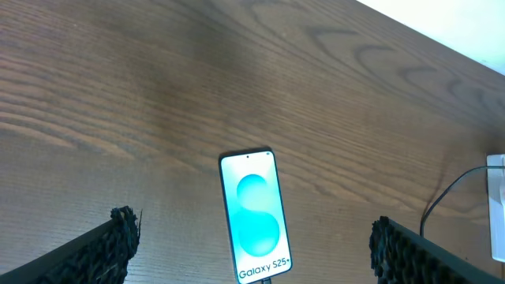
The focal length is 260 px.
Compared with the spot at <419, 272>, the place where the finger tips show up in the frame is higher.
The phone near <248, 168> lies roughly 9.1 in from the fingertips.
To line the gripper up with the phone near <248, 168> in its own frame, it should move 0.3 in to the left and 4.0 in down.
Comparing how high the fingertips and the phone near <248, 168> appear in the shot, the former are lower.
